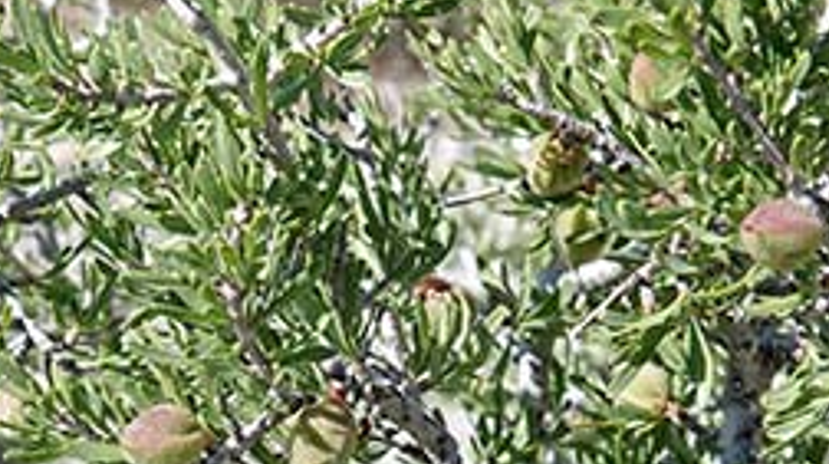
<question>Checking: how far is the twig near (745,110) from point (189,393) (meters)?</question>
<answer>0.086 m.</answer>
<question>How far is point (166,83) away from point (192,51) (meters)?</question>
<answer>0.006 m.</answer>
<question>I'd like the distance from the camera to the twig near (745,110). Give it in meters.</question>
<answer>0.464 m.</answer>
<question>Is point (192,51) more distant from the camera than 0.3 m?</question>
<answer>Yes.</answer>
